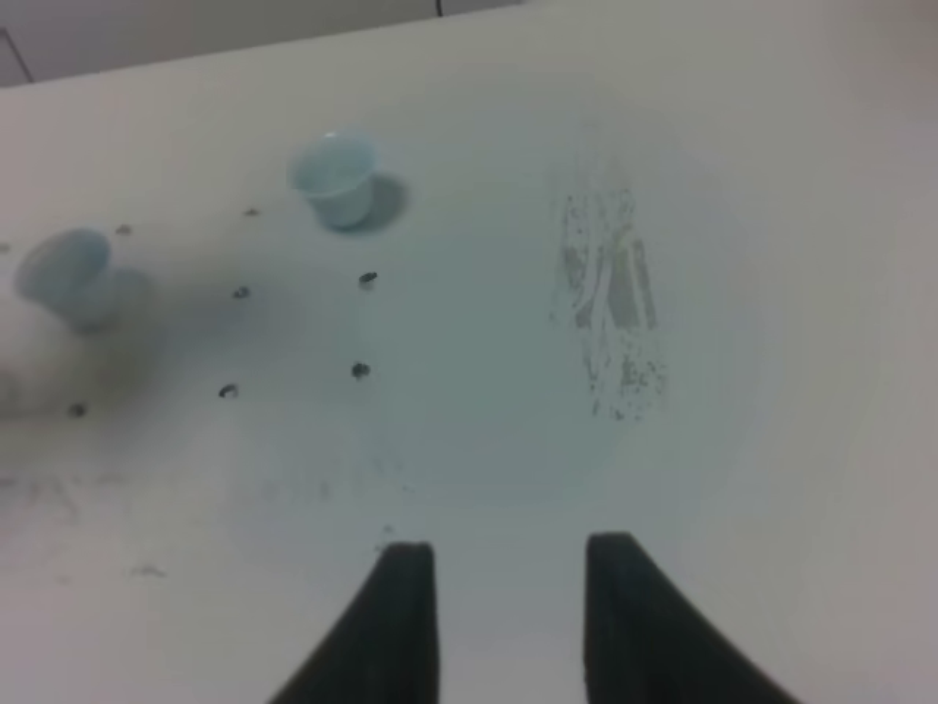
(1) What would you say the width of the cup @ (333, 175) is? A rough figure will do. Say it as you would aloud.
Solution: Five centimetres.
